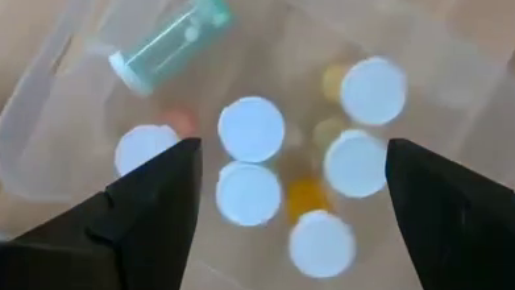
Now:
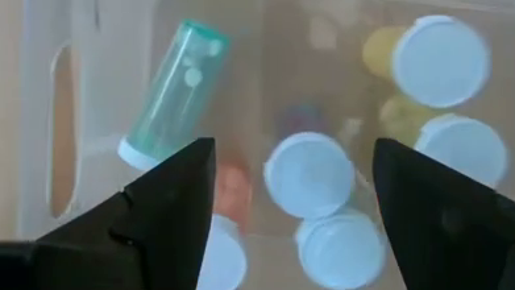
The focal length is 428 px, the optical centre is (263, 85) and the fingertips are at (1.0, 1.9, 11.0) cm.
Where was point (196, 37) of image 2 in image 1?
[211, 5]
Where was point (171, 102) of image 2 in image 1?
[168, 43]
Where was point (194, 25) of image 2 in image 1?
out of view
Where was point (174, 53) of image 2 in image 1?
[187, 9]
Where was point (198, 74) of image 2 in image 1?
[196, 33]
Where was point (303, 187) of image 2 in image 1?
[243, 135]
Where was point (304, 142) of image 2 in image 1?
[259, 102]
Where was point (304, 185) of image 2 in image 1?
[245, 134]
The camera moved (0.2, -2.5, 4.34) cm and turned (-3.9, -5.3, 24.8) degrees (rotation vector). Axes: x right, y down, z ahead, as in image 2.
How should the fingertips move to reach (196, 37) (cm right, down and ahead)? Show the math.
Match in image 1: (211, 5)
Lens distortion: small
With the camera's turn undone = (211, 5) rotated by (3.9, 5.3, -24.8) degrees = (214, -3)
Disparity in y = -3 - 37 = -40 px
Pixels from centre = -3 - 85 = -88 px
Depth = (focal length × move down - pixels from centre × move ahead) / disparity = (428 × (-2.5) - (-88) × 4.34) / (-40) = (-1070 - (-381.92)) / (-40) = -688.08 / (-40) = 17.2 cm
Right of the camera = (x - centre x) × depth / focal length = (196 - 263) × 17.2 / 428 = -2.7 cm
Down from the camera = (y - centre y) × depth / focal length = (37 - 85) × 17.2 / 428 = -1.9 cm
Offset = (right, down, depth) - fingertips = (-2.7, -1.9, 17.2) - (1.0, 1.9, 11.0) = (-3.7, -3.8, 6.2) cm
If I closed now, would that point be between the fingertips? no
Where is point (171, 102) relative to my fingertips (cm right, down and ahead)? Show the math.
Match in image 1: (168, 43)
Lens distortion: small
With the camera's turn undone = (168, 43) rotated by (3.9, 5.3, -24.8) degrees = (192, 50)
Disparity in y = 50 - 102 = -52 px
Pixels from centre = 50 - 85 = -35 px
Depth = (focal length × move down - pixels from centre × move ahead) / disparity = (428 × (-2.5) - (-35) × 4.34) / (-52) = (-1070 - (-151.9)) / (-52) = -918.1 / (-52) = 17.7 cm
Right of the camera = (x - centre x) × depth / focal length = (171 - 263) × 17.7 / 428 = -3.8 cm
Down from the camera = (y - centre y) × depth / focal length = (102 - 85) × 17.7 / 428 = 0.7 cm
Offset = (right, down, depth) - fingertips = (-3.8, 0.7, 17.7) - (1.0, 1.9, 11.0) = (-4.8, -1.2, 6.7) cm
If I closed now, would that point be between the fingertips? no
